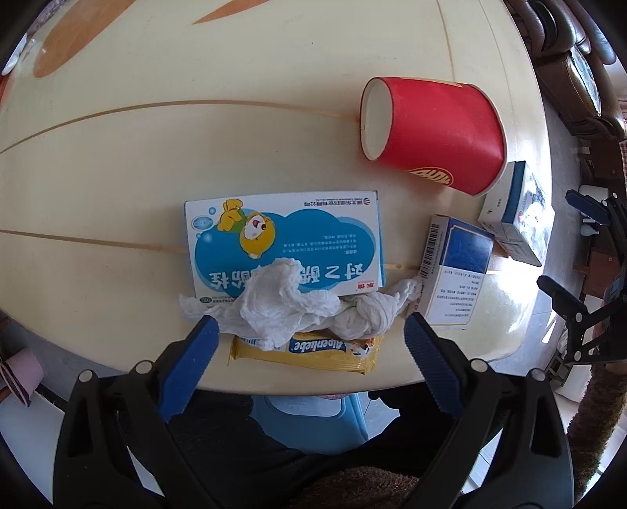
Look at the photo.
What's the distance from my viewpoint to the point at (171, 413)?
5.7 cm
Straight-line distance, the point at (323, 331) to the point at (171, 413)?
10.0 cm
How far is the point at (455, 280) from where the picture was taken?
15.4 cm
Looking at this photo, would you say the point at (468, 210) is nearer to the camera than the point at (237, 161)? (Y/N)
N
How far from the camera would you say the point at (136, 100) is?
11.1 cm
